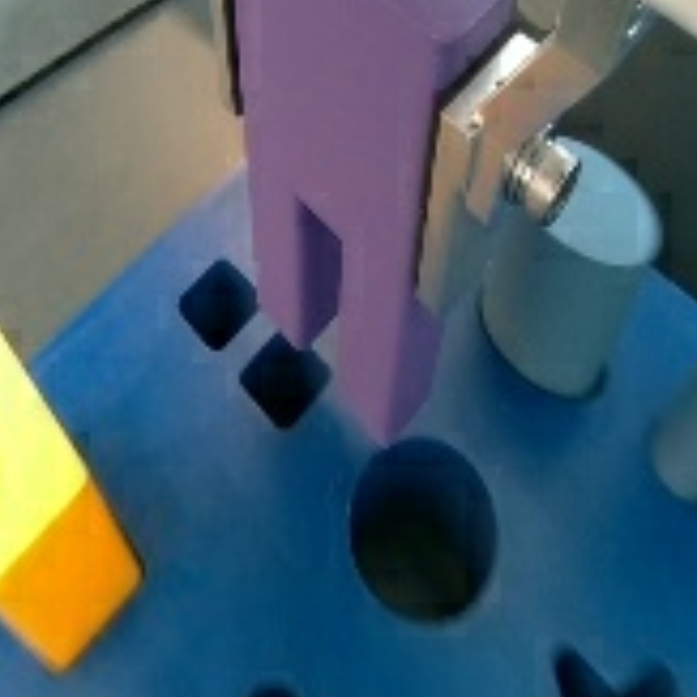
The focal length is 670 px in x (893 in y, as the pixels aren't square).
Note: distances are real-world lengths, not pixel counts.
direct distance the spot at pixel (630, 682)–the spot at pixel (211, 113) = 26.5 cm
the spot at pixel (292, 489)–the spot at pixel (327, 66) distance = 10.9 cm
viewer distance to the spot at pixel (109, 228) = 30.6 cm
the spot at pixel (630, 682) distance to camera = 18.3 cm
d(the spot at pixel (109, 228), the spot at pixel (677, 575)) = 25.0 cm
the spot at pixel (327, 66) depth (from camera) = 12.0 cm
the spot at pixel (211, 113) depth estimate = 33.9 cm
